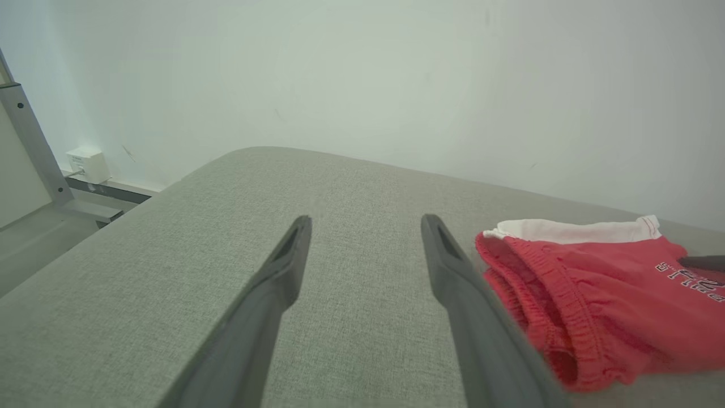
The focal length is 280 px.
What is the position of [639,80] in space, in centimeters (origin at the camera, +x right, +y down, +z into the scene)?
(51.2, -25.2, 48.6)

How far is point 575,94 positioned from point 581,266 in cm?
48.2

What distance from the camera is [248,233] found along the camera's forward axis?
28.0 centimetres

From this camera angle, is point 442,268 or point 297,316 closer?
point 442,268

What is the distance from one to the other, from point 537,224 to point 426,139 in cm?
38.7

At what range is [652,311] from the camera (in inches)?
7.17

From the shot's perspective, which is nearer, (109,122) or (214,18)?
(214,18)

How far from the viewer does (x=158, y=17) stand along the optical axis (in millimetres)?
570

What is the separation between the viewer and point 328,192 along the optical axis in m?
0.357

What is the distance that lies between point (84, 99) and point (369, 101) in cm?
78.2

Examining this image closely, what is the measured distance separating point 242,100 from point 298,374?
2.080 feet

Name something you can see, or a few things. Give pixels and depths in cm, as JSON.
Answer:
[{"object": "small white box", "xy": [88, 164], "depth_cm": 77.4}, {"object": "garment", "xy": [600, 283], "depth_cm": 18.8}]

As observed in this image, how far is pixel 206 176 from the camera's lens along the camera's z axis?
38.8cm

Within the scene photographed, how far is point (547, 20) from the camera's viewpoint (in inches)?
18.41

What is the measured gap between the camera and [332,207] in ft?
1.073

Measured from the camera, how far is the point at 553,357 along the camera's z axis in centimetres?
18.6

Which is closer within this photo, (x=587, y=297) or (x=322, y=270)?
(x=587, y=297)

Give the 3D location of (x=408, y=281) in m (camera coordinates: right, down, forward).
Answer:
(0.039, 0.059, 0.244)
